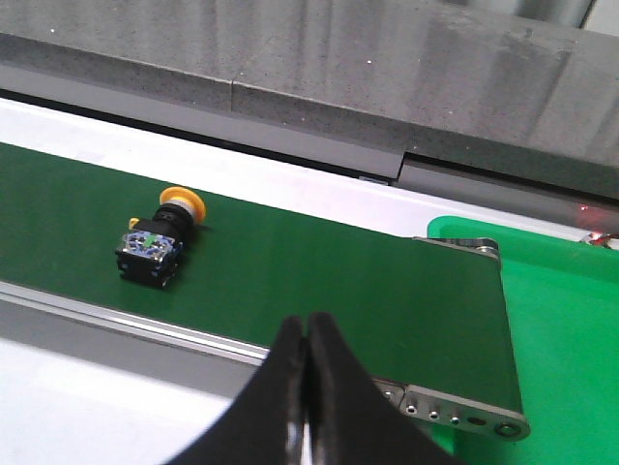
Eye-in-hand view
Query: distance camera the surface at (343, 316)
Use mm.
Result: About 344 mm.
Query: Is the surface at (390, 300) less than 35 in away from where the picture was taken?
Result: Yes.
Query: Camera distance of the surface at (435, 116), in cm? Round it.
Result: About 57 cm.
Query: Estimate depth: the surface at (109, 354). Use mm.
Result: About 371 mm.
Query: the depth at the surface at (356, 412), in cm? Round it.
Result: About 7 cm.
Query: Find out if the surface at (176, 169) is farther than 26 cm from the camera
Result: Yes.
